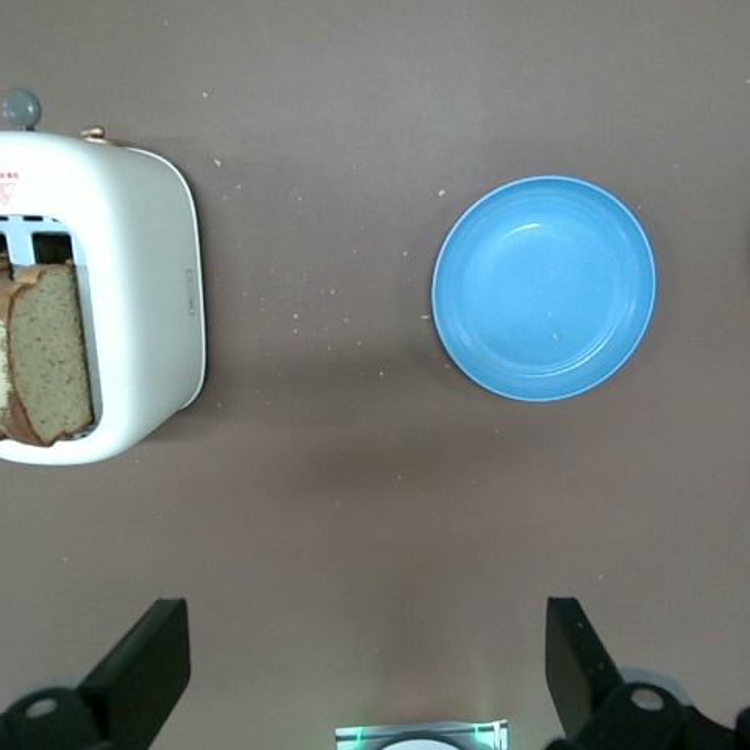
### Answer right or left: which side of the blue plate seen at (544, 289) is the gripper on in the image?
left

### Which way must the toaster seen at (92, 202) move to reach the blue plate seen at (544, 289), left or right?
right

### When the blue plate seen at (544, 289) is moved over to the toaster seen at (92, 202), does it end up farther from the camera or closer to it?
closer

